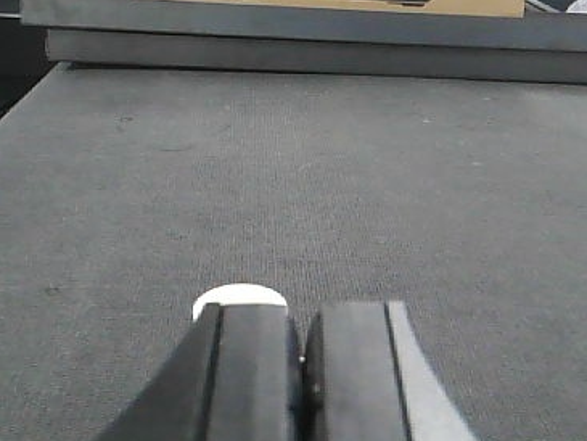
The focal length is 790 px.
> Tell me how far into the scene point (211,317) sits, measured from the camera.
4.1 inches.
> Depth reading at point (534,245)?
21.0 inches.
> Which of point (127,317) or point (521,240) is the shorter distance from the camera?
Point (127,317).
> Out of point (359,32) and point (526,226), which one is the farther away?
Point (359,32).
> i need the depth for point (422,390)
3.7 inches.
